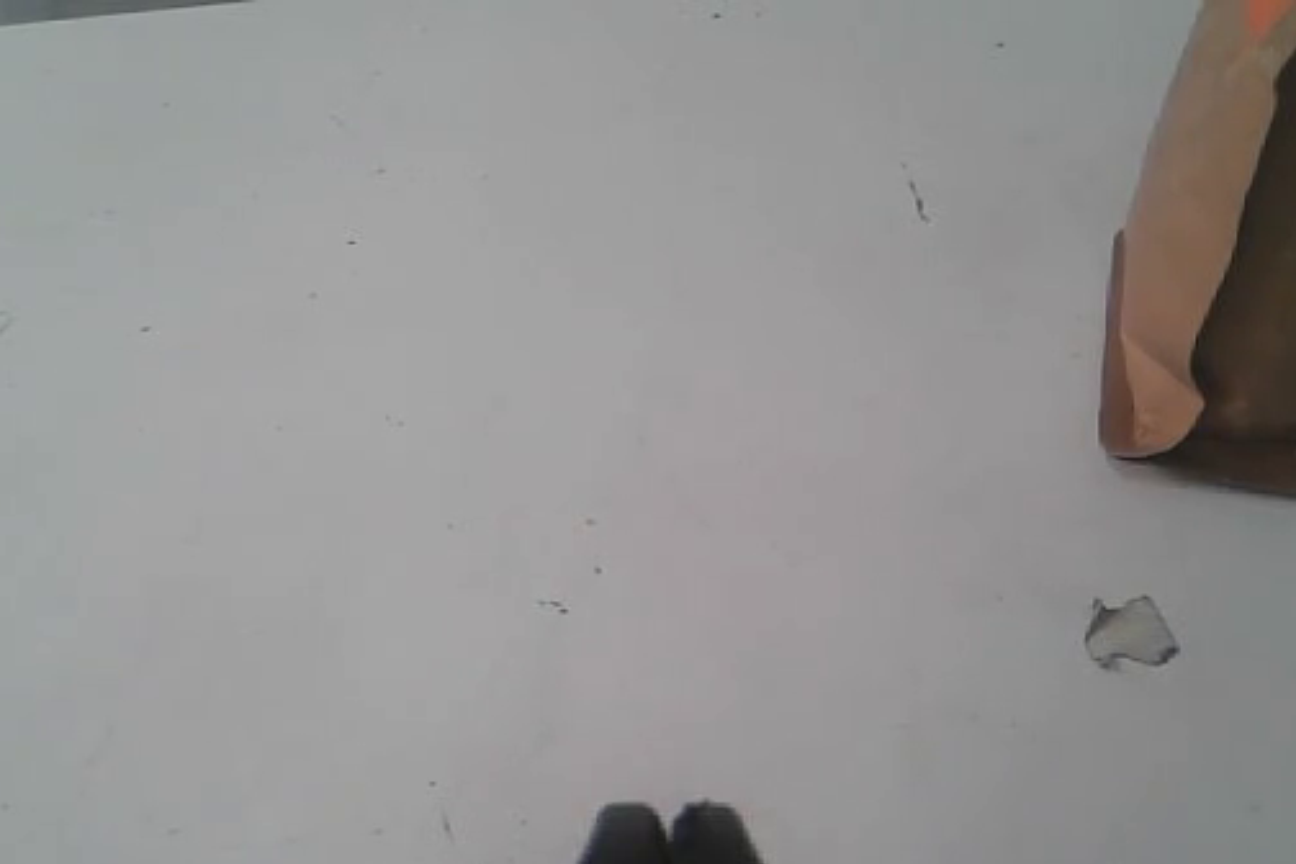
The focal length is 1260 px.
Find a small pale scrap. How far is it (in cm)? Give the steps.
Location: (1130, 631)
Edge pixels: (1085, 634), (1170, 630)
Apparent size = √((1170 − 1085)² + (634 − 630)²) = 85 px
True size ≈ 1.9 cm
Depth = focal length × true size / apparent size = 1260 × 1.9 / 85 = 28.2 cm
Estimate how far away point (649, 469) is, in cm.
35.2
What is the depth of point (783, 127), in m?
0.49
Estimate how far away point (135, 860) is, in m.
0.27
